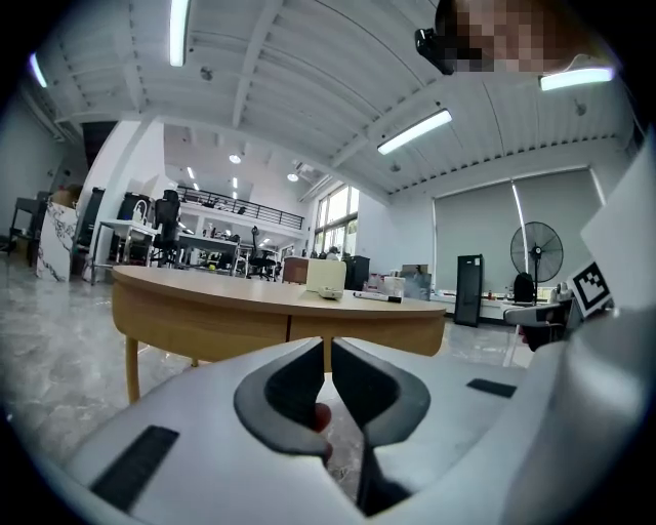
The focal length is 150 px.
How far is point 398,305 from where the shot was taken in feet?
1.233

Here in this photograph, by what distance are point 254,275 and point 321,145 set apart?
3.000m

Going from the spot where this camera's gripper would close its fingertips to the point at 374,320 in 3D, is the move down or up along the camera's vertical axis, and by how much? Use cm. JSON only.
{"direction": "down", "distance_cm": 6.3}

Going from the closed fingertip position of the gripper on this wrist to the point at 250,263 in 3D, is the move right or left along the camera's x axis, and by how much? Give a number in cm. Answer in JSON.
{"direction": "left", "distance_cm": 169.2}

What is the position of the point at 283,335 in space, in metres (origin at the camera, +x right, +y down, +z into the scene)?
(-0.077, 0.130, 0.251)

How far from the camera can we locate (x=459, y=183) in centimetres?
243.8

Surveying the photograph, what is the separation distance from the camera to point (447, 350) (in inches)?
41.47

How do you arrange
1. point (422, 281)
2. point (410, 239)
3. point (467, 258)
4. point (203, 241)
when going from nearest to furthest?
point (203, 241)
point (467, 258)
point (422, 281)
point (410, 239)

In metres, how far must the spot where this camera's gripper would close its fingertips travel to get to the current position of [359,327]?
0.194

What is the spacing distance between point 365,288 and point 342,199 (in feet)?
13.498

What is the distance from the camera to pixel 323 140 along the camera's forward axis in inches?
96.02

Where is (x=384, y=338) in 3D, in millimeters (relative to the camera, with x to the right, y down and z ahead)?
(121, 162, 295)

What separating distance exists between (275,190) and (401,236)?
4780mm

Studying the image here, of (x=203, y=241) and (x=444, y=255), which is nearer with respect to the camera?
(x=203, y=241)

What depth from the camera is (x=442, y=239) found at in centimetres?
288.1

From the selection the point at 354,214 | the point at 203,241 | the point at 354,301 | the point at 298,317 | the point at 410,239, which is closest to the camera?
the point at 298,317

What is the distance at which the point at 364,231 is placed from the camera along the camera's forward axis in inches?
186.41

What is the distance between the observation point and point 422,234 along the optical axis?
314.7 cm

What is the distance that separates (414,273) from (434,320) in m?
2.659

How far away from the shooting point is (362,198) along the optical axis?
4977 mm

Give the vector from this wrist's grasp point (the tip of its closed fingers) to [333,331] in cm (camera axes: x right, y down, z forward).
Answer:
(0.4, 7.5, 16.0)

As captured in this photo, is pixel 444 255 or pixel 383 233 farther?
pixel 383 233

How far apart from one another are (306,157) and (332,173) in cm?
67.5

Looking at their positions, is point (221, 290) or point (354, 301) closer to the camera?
point (221, 290)

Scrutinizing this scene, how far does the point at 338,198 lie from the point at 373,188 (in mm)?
2860

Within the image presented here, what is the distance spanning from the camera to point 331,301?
1.066 ft

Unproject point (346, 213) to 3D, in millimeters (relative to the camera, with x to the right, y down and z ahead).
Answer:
(750, -1834, 5752)
